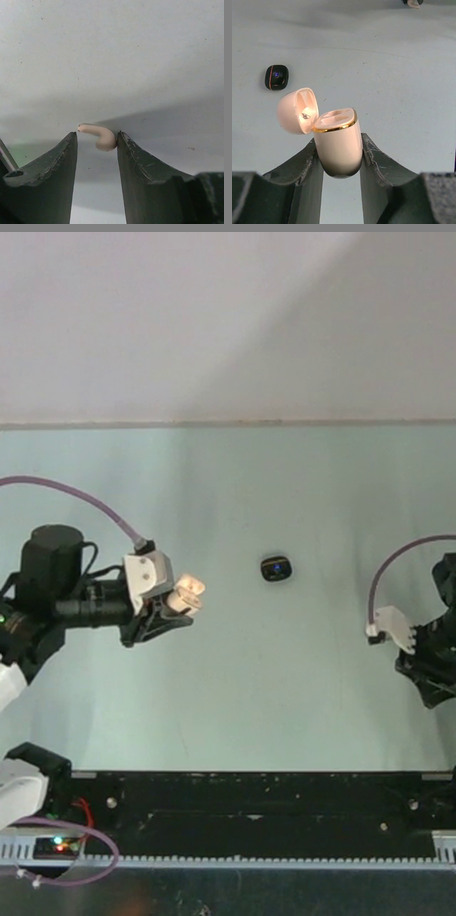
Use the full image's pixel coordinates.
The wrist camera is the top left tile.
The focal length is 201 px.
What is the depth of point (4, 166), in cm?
22.6
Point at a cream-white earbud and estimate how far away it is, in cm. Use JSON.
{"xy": [103, 138], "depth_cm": 14.8}
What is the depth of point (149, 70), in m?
0.12
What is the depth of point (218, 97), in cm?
11.3
